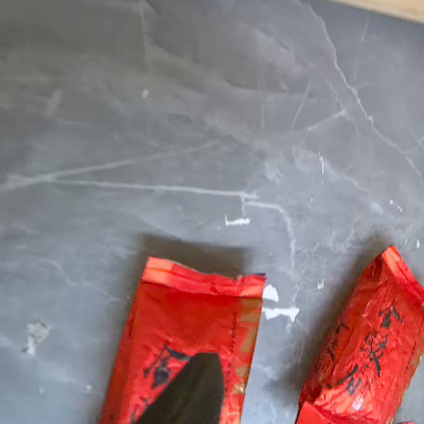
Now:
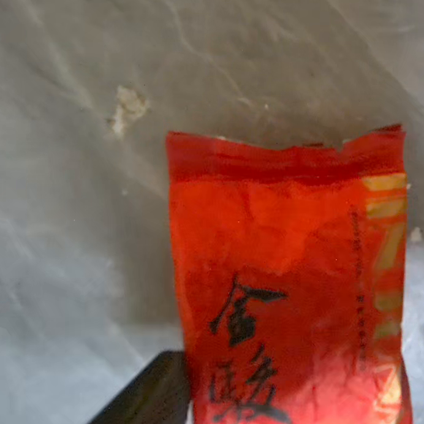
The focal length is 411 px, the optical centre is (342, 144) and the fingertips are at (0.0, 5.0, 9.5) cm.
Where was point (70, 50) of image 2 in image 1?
out of view
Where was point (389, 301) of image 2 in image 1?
[244, 371]
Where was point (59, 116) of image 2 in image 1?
out of view
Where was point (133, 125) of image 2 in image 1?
[41, 344]
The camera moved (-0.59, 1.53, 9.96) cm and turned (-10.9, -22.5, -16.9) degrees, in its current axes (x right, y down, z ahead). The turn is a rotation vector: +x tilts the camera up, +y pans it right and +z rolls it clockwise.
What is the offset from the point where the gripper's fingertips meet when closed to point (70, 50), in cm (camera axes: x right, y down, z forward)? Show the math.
In image 1: out of view, so can't triangulate
Estimated depth ≈ 9.1 cm
Right of the camera ≈ -6.1 cm
Down from the camera ≈ -1.9 cm
Offset = (right, down, depth) - fingertips = (-6.1, -1.9, 9.1) - (0.0, 5.0, 9.5) = (-6.1, -6.9, -0.4) cm
Would the fingertips close on that exact spot? no
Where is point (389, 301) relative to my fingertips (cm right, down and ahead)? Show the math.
In image 1: (244, 371)
Lens distortion: small, but non-square pixels can throw off triangulation
Estimated depth ≈ 9.2 cm
Right of the camera ≈ 1.1 cm
Down from the camera ≈ 3.3 cm
Offset = (right, down, depth) - fingertips = (1.1, 3.3, 9.2) - (0.0, 5.0, 9.5) = (1.1, -1.7, -0.3) cm
Would the fingertips close on that exact spot? maybe
